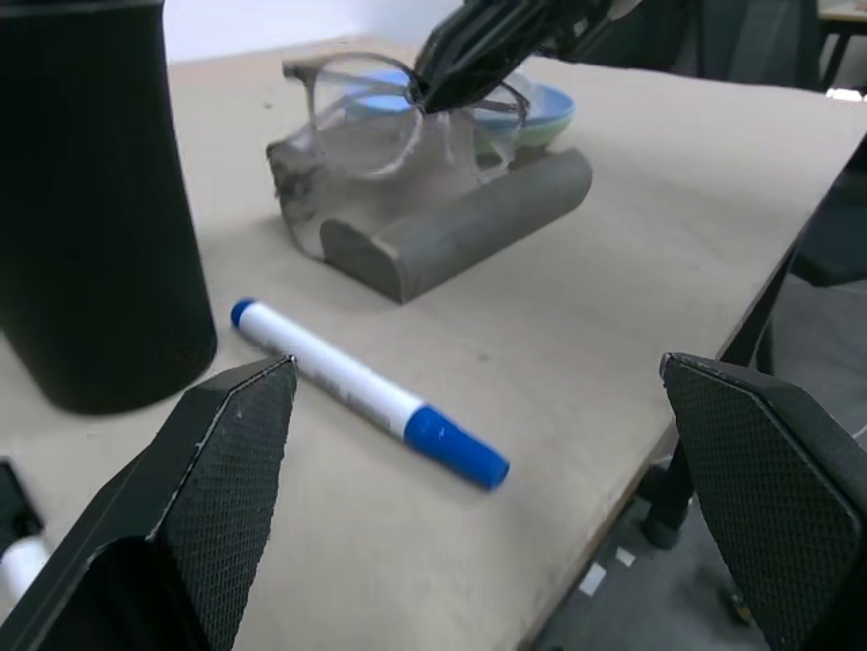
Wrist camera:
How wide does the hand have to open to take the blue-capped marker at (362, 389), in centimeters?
1.3 cm

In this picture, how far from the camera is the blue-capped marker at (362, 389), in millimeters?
166 mm

